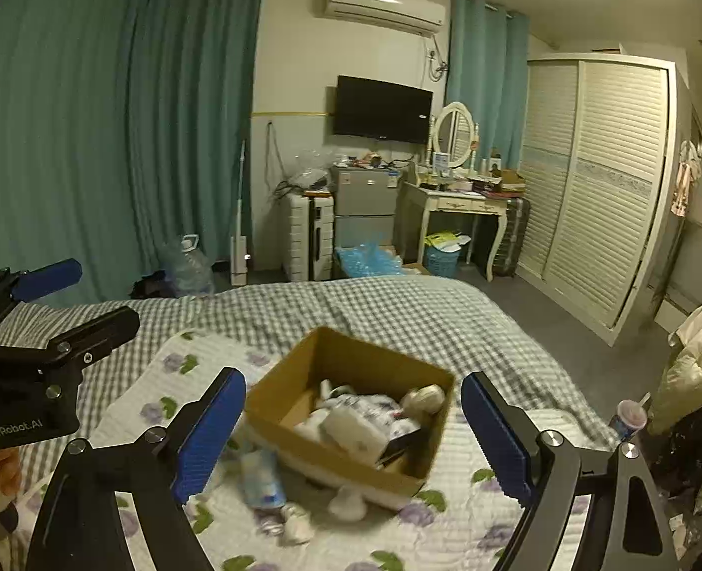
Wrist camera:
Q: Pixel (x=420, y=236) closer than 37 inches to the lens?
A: No.
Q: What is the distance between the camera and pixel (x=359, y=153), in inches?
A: Maybe 82 inches.
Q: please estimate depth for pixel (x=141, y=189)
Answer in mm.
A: Roughly 1736 millimetres.
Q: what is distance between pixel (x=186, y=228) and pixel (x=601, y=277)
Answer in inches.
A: It comes to 120 inches.
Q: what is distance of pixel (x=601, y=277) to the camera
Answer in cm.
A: Estimated at 169 centimetres.
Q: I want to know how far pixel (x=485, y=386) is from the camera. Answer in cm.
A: Pixel (x=485, y=386) sits about 10 centimetres away.
